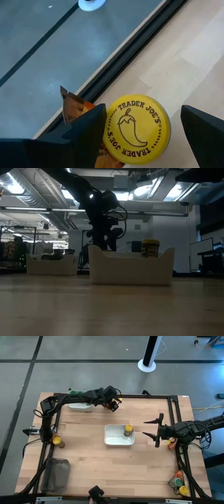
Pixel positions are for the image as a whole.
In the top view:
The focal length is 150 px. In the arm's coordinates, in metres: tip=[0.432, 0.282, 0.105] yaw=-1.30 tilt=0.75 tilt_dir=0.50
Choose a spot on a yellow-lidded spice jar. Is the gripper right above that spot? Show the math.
Yellow-lidded spice jar: pixel (135, 128)
Spot straight below the gripper: (139, 111)
Gap right in the picture ≈ -0.002 m
Gap up in the picture ≈ -0.012 m
Picture right, in the arm's axes = (cos(yaw), sin(yaw)) = (cos(-1.30), sin(-1.30)) = (0.267, -0.964)
Picture up, in the arm's axes = (-sin(yaw), cos(yaw)) = (0.964, 0.267)
Move = gap right × picture right + gap up × picture up = -0.002 × (0.267, -0.964) + (-0.012) × (0.964, 0.267) = (-0.012, -0.001) m
Target = tip + move = (0.432, 0.282) + (-0.012, -0.001) = (0.420, 0.281) m
Length of the move = √((-0.012)² + (-0.001)²) = 0.012 m
Lined up (within 0.02 m)? 0.012 < 0.02, so yes
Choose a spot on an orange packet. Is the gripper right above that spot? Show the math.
Orange packet: pixel (75, 107)
Spot straight below the gripper: (139, 111)
Gap right in the picture ≈ -0.056 m
Gap up in the picture ≈ 0.008 m
Picture right, in the arm's axes = (cos(yaw), sin(yaw)) = (cos(-1.30), sin(-1.30)) = (0.267, -0.964)
Picture up, in the arm's axes = (-sin(yaw), cos(yaw)) = (0.964, 0.267)
Move = gap right × picture right + gap up × picture up = -0.056 × (0.267, -0.964) + 0.008 × (0.964, 0.267) = (-0.007, 0.056) m
Target = tip + move = (0.432, 0.282) + (-0.007, 0.056) = (0.425, 0.338) m
Length of the move = √((-0.007)² + 0.056²) = 0.056 m
Lined up (within 0.02 m)? 0.056 ≥ 0.02, so no
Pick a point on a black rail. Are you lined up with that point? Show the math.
Black rail: pixel (128, 51)
Spot straight below the gripper: (139, 111)
Gap right in the picture ≈ -0.022 m
Gap up in the picture ≈ 0.110 m
Picture right, in the arm's axes = (cos(yaw), sin(yaw)) = (cos(-1.30), sin(-1.30)) = (0.267, -0.964)
Picture up, in the arm's axes = (-sin(yaw), cos(yaw)) = (0.964, 0.267)
Move = gap right × picture right + gap up × picture up = -0.022 × (0.267, -0.964) + 0.110 × (0.964, 0.267) = (0.100, 0.051) m
Target = tip + move = (0.432, 0.282) + (0.100, 0.051) = (0.532, 0.333) m
Length of the move = √(0.100² + 0.051²) = 0.112 m
Lined up (within 0.02 m)? 0.112 ≥ 0.02, so no
